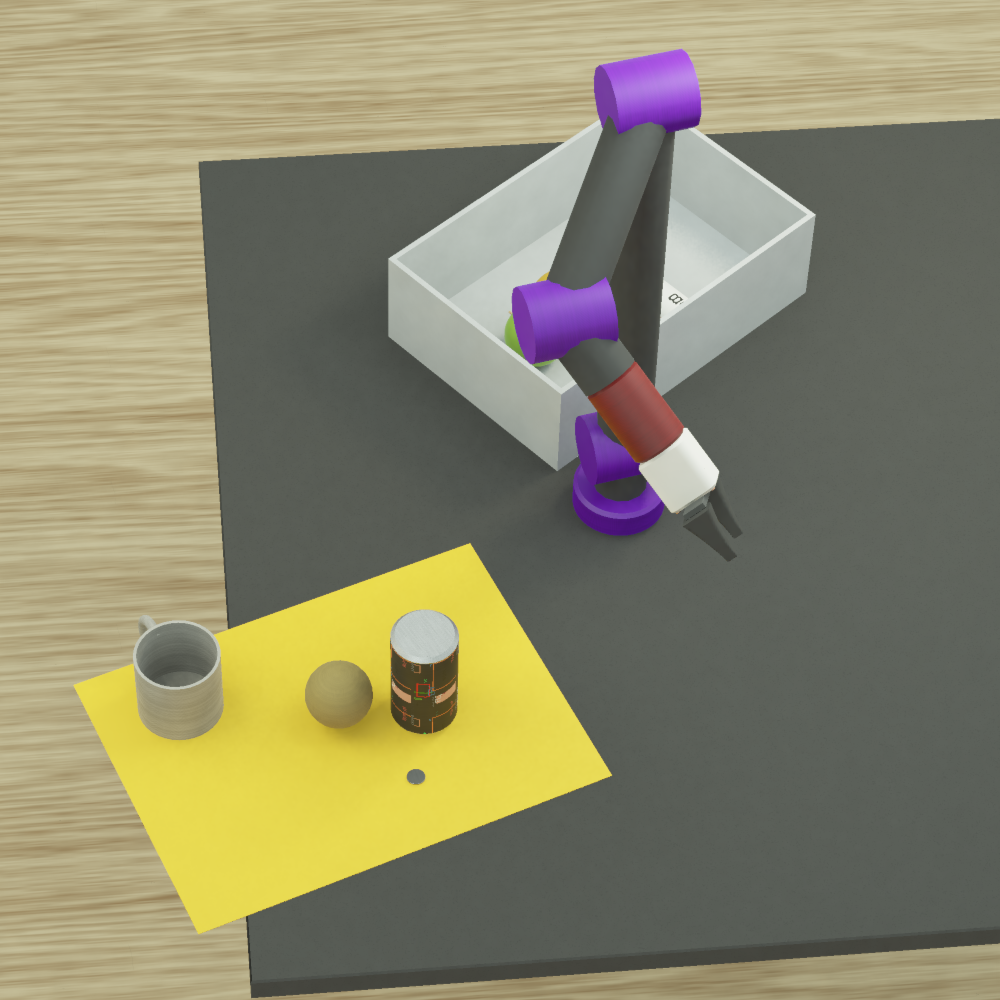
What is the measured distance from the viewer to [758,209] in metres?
3.82

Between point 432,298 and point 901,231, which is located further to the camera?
point 901,231

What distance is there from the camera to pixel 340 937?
3297 mm

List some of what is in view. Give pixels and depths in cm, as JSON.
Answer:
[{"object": "can", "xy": [424, 671], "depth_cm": 336.7}, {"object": "mug", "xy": [177, 678], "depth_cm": 348.3}]

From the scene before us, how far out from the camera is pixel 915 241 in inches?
153.64

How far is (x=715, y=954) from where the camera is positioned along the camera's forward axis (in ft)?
10.85

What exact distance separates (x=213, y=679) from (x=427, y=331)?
51.8 centimetres

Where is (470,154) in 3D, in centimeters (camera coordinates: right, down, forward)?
(-3.3, -39.0, 397.6)

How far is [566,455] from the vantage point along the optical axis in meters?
3.67

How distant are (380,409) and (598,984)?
0.95 metres

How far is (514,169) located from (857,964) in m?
1.11

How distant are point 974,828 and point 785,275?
2.300 ft

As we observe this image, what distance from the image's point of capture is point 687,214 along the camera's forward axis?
3917 millimetres

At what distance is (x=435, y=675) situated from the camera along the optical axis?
3375 millimetres

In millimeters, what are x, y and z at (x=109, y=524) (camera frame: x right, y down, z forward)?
(-530, 33, 4781)

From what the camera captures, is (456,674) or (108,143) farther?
(108,143)

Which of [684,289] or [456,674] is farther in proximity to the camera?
[684,289]

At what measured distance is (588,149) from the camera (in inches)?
151.68
